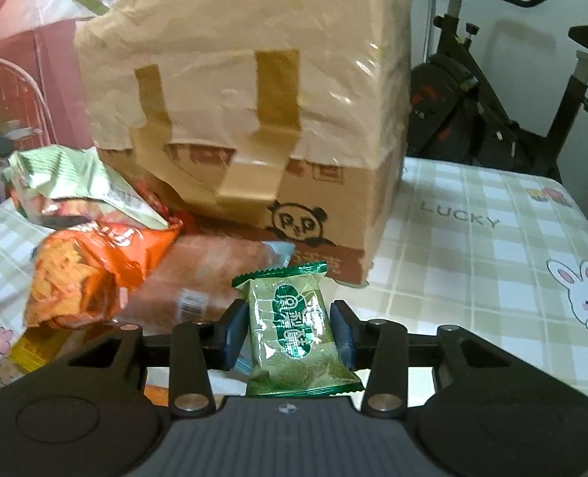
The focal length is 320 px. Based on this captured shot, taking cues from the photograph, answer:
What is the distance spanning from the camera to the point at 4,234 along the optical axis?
0.341 m

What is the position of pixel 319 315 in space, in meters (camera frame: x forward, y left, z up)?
(0.115, -0.009, -0.027)

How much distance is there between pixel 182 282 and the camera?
199 mm

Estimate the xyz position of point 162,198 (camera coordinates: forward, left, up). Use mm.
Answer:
(280, 119, 36)

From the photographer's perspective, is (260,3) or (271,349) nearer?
(271,349)

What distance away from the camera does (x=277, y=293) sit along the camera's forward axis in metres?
0.120

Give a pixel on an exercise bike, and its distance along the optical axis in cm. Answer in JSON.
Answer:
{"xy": [475, 79], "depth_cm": 94.5}

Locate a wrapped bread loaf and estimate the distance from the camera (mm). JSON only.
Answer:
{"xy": [211, 284], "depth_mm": 197}

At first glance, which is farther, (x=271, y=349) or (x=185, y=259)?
(x=185, y=259)

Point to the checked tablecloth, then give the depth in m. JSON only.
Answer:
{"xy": [488, 271], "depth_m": 0.243}

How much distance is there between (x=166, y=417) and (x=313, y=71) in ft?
0.565

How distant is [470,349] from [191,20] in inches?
8.76

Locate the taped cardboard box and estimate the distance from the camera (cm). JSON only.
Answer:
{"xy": [255, 112], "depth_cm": 19.3}

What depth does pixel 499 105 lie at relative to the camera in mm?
901

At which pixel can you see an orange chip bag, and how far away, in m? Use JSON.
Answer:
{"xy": [88, 271], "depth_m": 0.161}

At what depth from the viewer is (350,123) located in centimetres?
17.4

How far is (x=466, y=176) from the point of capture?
38.6 centimetres

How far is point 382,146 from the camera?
18.8cm

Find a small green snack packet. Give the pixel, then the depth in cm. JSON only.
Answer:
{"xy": [297, 330], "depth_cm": 11.0}

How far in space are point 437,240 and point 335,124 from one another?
16.3 centimetres

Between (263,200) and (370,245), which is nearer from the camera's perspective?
(263,200)

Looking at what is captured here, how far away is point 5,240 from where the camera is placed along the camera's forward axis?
12.94 inches

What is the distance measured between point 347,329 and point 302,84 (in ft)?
0.446
